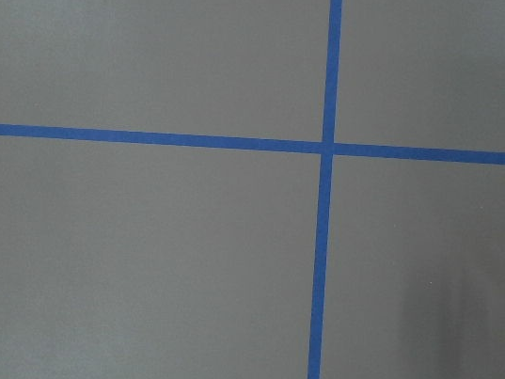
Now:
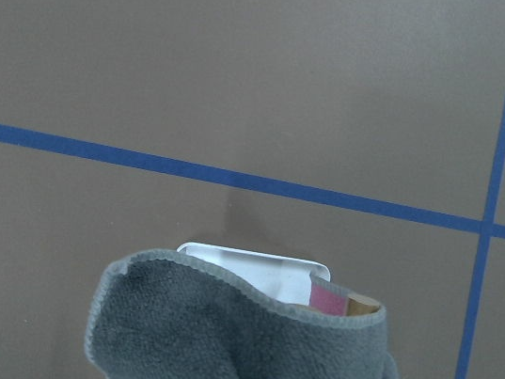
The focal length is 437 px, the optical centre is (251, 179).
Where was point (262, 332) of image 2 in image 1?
out of view
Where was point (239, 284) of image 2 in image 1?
out of view
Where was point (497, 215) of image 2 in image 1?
out of view
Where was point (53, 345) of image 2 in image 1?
[454, 297]
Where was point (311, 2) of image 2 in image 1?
out of view
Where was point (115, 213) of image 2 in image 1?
[485, 198]
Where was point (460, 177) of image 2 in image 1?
out of view
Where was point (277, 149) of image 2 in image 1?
out of view
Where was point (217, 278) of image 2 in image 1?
out of view
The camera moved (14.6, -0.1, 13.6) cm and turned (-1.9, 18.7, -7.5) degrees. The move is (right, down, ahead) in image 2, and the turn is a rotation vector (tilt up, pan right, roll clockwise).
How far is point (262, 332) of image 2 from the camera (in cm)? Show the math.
Same point in image 1: out of view, so can't triangulate
Depth ≈ 15.7 cm
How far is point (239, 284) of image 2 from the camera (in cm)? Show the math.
Same point in image 1: out of view, so can't triangulate
Depth ≈ 16.5 cm
